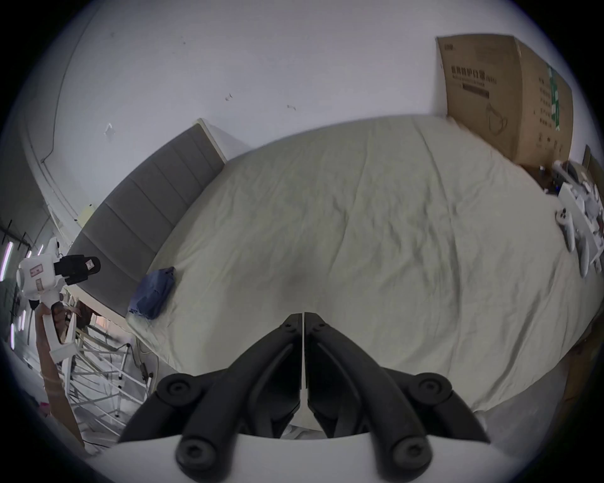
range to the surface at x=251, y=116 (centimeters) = 88.9
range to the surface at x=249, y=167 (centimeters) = 81.6
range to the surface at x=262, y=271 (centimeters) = 35.6
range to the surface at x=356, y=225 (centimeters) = 34.9
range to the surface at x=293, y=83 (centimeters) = 71.5
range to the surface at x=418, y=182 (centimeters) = 36.4
